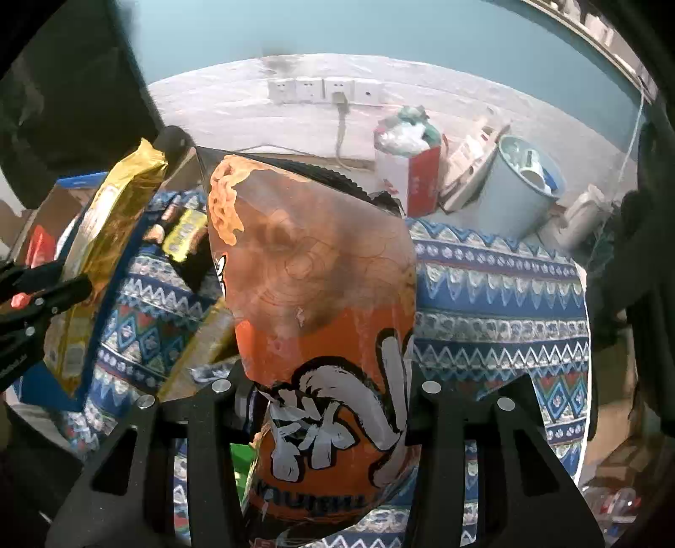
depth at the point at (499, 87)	45 centimetres.
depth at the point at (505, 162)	50 centimetres.
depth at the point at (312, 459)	6 centimetres.
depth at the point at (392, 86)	57 centimetres.
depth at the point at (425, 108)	54 centimetres.
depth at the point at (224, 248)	8 centimetres.
